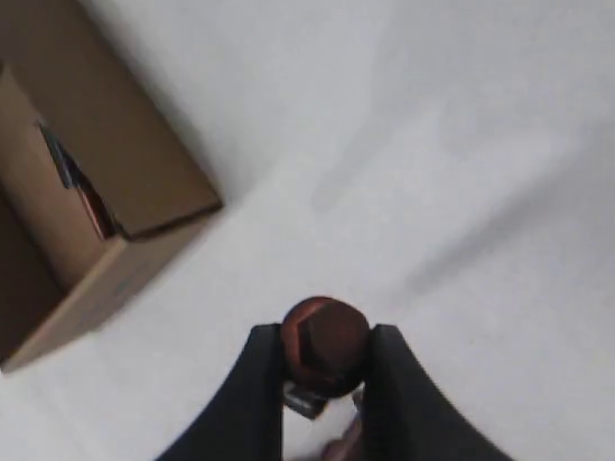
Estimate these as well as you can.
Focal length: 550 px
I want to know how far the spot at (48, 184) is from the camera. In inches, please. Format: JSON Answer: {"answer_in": 12.3}
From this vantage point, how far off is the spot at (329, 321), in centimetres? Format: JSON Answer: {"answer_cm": 10.6}
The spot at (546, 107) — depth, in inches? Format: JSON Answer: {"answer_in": 6.4}
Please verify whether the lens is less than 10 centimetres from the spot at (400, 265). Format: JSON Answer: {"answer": false}
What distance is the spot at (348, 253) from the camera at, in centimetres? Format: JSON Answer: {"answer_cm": 21.7}
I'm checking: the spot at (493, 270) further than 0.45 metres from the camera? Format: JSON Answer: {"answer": false}
